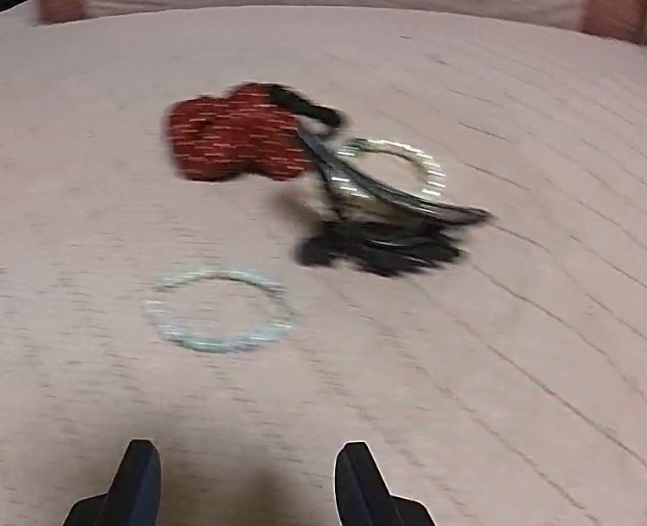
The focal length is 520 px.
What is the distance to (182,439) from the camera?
18.7 centimetres

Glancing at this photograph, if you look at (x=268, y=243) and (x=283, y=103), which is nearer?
(x=268, y=243)

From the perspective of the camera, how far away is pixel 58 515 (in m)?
0.158

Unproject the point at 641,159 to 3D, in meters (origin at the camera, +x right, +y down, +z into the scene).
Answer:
(0.242, -0.082, 0.336)

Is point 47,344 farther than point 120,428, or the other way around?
point 47,344

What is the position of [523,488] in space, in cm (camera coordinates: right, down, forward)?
(7.9, 8.2, 17.5)

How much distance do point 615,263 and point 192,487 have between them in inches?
9.58

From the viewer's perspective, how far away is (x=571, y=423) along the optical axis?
0.193 m

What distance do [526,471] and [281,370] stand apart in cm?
10.9

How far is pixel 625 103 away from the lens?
40.2 centimetres

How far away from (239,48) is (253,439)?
0.367 m

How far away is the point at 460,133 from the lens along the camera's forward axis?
1.117 feet

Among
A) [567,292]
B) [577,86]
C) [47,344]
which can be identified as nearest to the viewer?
[47,344]

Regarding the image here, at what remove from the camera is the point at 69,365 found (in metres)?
0.208

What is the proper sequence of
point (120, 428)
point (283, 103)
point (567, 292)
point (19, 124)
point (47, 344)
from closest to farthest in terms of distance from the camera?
1. point (120, 428)
2. point (47, 344)
3. point (567, 292)
4. point (283, 103)
5. point (19, 124)

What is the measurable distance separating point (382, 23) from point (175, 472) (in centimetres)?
46.6

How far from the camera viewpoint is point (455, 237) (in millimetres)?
271

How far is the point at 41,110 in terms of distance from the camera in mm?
374

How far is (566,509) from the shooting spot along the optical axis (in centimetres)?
16.7

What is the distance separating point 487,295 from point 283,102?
166 millimetres

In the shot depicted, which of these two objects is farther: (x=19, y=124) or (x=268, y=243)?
(x=19, y=124)

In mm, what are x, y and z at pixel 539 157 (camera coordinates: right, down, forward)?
(147, -73, 326)

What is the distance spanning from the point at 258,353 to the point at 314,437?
4.6 cm
